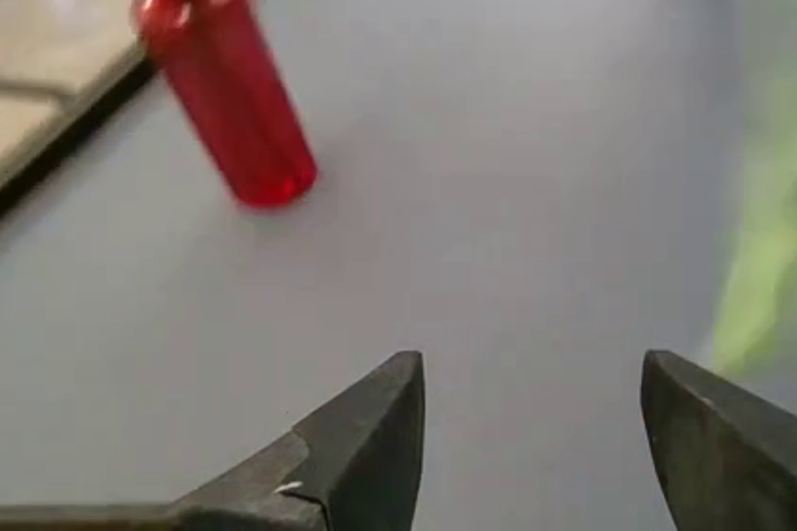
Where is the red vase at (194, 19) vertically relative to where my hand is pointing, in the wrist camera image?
0.069 m up
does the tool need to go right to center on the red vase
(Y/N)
N
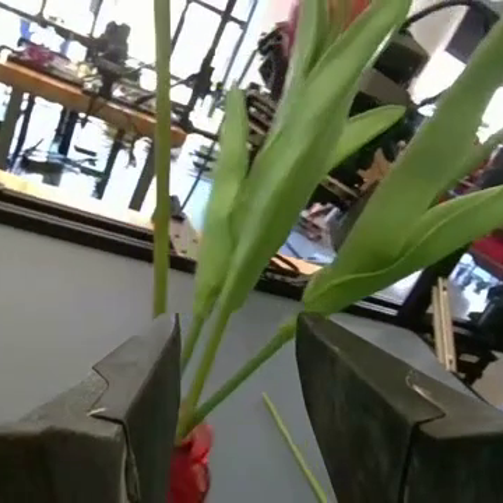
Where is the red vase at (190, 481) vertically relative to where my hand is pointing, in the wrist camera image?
0.088 m down
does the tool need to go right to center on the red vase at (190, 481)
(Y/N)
N
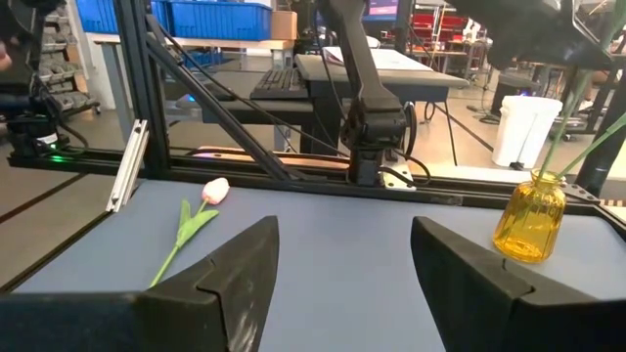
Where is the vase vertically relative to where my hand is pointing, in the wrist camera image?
0.142 m down
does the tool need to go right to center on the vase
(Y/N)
Y
